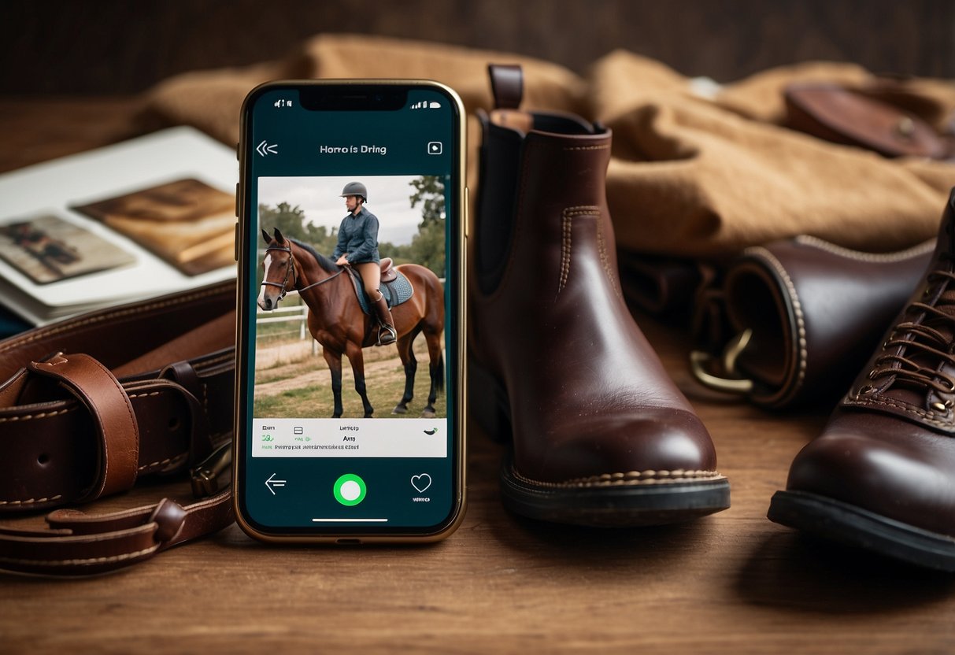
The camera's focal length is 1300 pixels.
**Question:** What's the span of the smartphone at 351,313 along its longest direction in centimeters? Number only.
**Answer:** 15.7

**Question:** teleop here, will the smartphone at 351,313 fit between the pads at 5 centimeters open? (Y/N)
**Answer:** N.

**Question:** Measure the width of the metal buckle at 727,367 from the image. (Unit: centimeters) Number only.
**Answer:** 2.9

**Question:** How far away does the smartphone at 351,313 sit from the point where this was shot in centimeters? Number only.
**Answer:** 44.1

